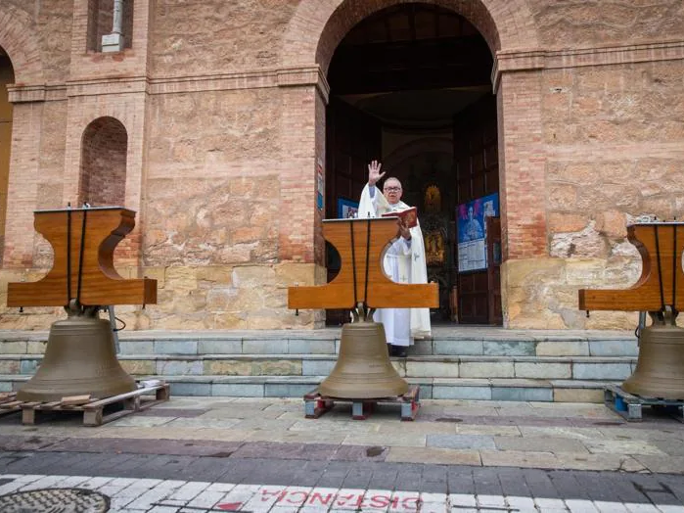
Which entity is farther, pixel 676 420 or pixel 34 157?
pixel 34 157

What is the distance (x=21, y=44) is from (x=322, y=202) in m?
6.32

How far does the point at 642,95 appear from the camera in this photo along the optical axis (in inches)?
313

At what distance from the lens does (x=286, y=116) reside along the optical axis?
868cm

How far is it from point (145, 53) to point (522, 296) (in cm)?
751

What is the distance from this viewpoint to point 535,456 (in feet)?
11.2

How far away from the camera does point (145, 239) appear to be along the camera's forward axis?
29.2 feet

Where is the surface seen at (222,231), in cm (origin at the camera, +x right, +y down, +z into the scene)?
(-200, -42, 874)

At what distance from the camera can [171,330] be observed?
849 cm

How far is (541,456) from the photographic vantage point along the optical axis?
3404 mm

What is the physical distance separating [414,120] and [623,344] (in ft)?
38.9

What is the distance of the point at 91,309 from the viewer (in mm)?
5025

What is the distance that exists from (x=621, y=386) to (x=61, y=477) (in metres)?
4.65

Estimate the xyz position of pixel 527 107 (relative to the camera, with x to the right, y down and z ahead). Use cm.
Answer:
(292, -234, 810)

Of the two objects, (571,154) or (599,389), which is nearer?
(599,389)

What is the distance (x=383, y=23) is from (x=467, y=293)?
19.7ft

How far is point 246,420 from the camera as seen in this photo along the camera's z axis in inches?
180

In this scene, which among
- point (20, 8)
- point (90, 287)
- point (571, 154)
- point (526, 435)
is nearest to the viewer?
point (526, 435)

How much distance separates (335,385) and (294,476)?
60.4 inches

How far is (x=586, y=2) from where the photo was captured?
8.24m

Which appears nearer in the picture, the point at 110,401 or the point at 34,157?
the point at 110,401

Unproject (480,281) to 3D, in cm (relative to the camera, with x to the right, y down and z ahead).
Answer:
(284, 51, 1056)

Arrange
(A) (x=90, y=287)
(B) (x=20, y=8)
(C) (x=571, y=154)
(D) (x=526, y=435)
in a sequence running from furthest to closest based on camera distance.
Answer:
(B) (x=20, y=8) → (C) (x=571, y=154) → (A) (x=90, y=287) → (D) (x=526, y=435)
